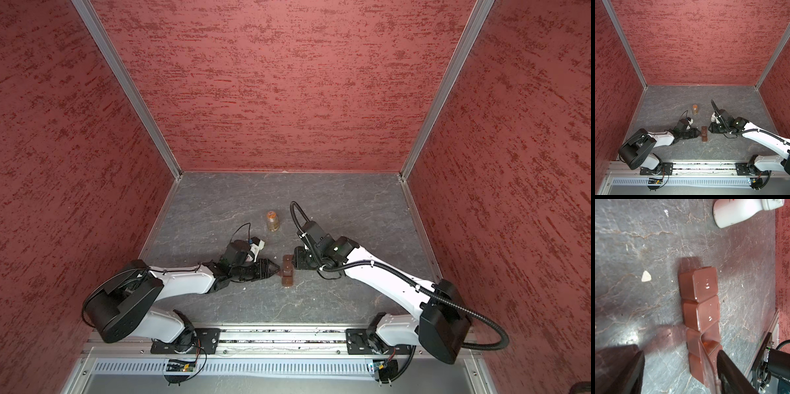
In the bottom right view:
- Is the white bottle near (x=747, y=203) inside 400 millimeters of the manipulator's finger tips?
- Yes
